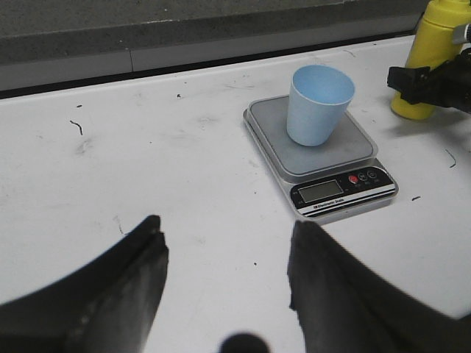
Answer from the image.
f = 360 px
Would the cup be on the right or left hand side of a person facing the camera head-on?
a. right
b. left
b
If the cup is to end up where the yellow squeeze bottle near (x=432, y=48) is now, must it go left or right in the camera view?
a. right
b. left
a
If the robot turned its wrist camera as little as possible so that the yellow squeeze bottle near (x=432, y=48) ended up dead centre, would it turn right or left?
a. left
b. right
b
